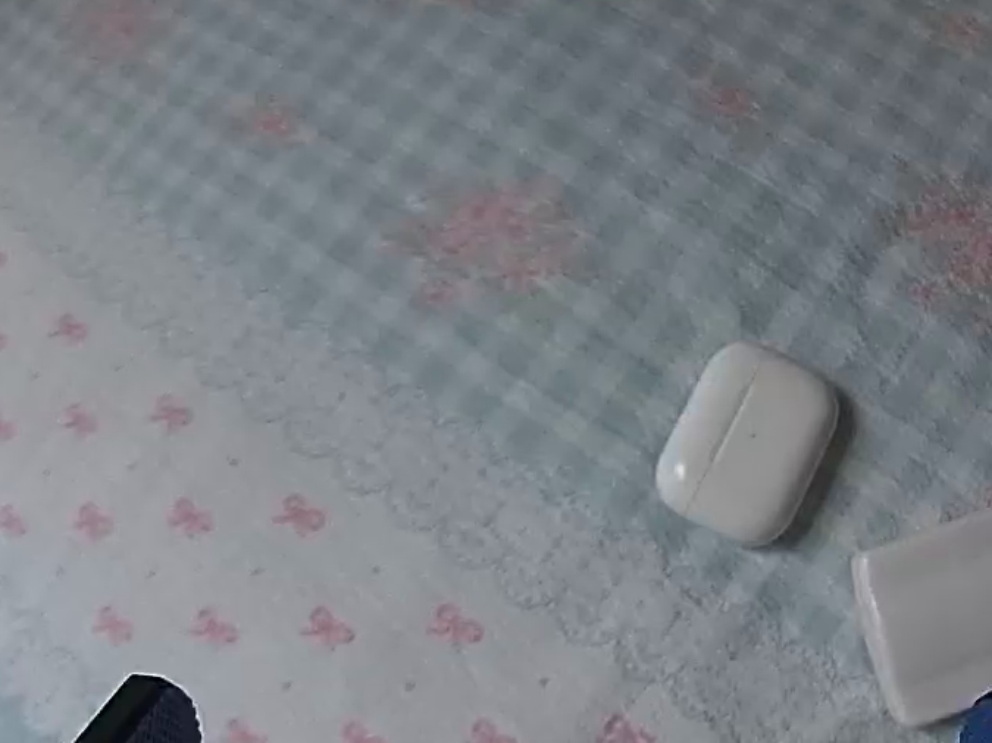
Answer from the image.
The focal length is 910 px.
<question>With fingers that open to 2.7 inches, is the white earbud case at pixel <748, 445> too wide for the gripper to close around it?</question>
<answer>No.</answer>
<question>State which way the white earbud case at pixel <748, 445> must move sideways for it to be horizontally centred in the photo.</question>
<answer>left</answer>
